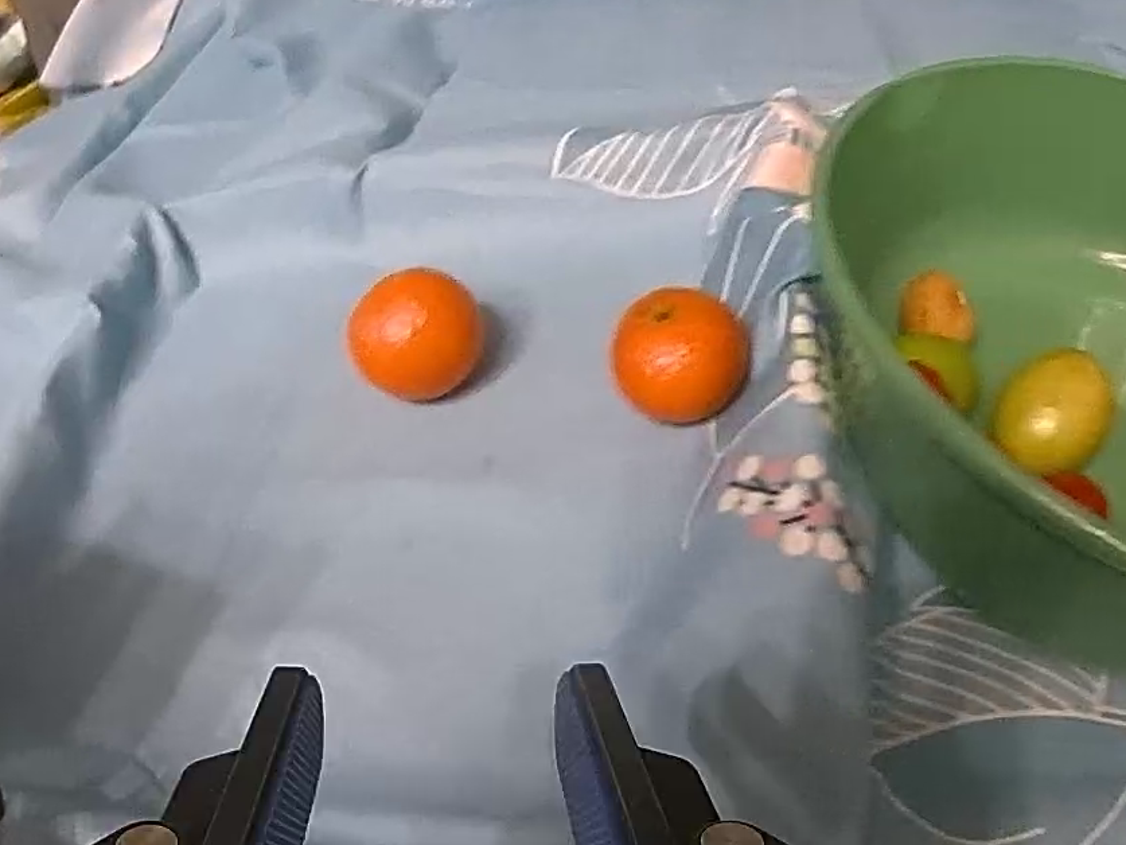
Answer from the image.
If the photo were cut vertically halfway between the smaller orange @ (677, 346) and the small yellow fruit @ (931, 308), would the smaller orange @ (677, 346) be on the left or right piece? left
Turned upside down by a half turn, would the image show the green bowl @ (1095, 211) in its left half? yes
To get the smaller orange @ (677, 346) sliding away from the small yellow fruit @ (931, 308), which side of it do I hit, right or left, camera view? right
